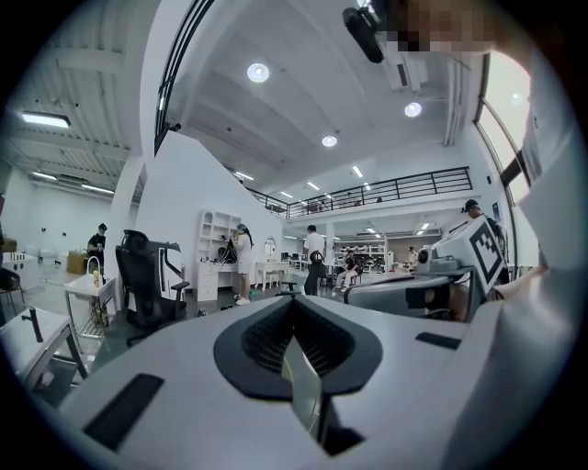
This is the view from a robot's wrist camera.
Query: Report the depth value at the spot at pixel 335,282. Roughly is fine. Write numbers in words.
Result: four hundred twenty centimetres
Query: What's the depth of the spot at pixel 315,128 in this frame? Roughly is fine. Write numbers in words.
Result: four hundred seventy-three centimetres
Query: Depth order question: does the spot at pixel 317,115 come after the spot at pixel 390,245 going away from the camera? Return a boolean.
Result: false
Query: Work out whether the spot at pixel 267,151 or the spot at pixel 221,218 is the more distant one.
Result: the spot at pixel 267,151
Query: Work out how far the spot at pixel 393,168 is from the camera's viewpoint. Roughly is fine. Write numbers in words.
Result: four hundred ninety-six centimetres
